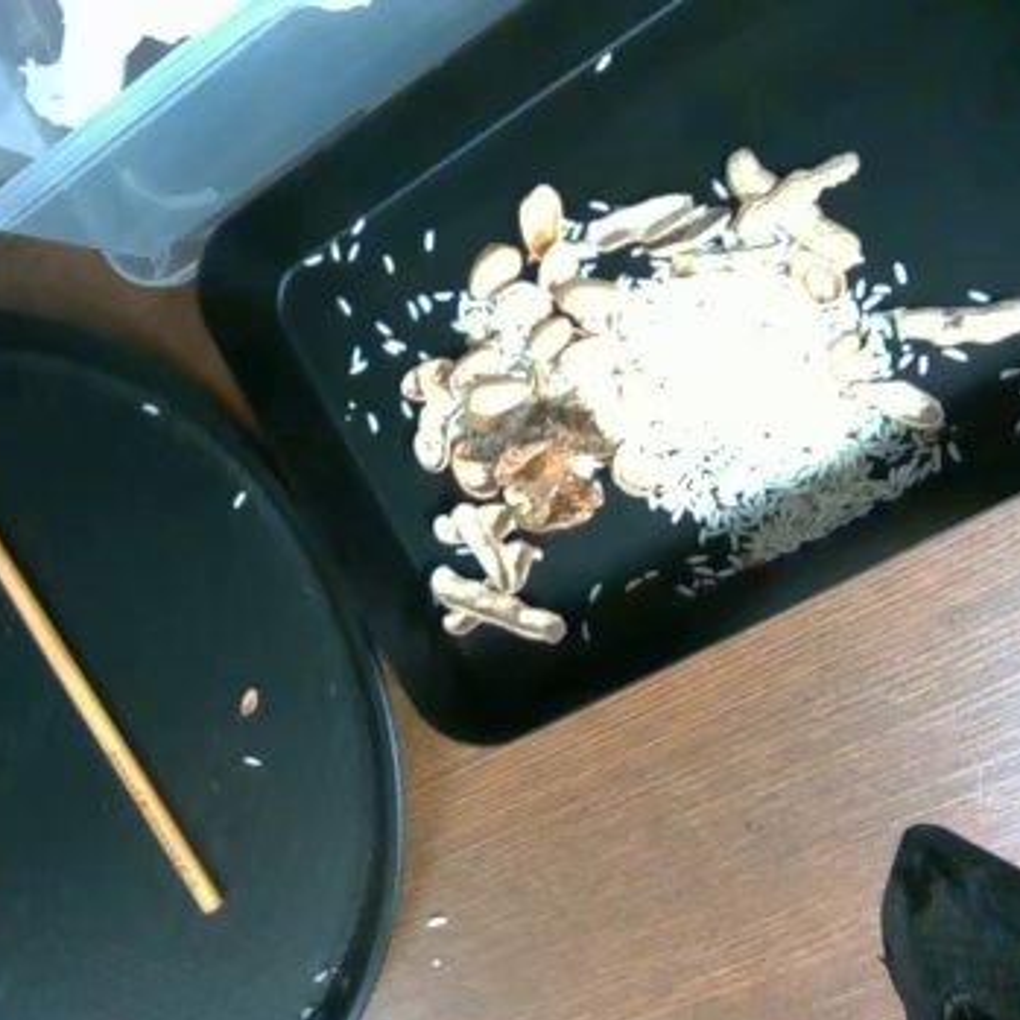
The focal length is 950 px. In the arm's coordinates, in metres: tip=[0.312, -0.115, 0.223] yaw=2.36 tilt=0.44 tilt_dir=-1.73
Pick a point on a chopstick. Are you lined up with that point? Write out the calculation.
Chopstick: pixel (1, 559)
Spot straight below the gripper: (617, 582)
Gap right in the picture ≈ -0.243 m
Gap up in the picture ≈ -0.002 m
Picture right, in the arm's axes = (cos(yaw), sin(yaw)) = (cos(2.36), sin(2.36)) = (-0.710, 0.704)
Picture up, in the arm's axes = (-sin(yaw), cos(yaw)) = (-0.704, -0.710)
Move = gap right × picture right + gap up × picture up = -0.243 × (-0.710, 0.704) + (-0.002) × (-0.704, -0.710) = (0.174, -0.170) m
Goal = tip + move = (0.312, -0.115) + (0.174, -0.170) = (0.486, -0.285) m
Length of the move = √(0.174² + (-0.170)²) = 0.243 m
Lined up (within 0.02 m)? 0.243 ≥ 0.02, so no
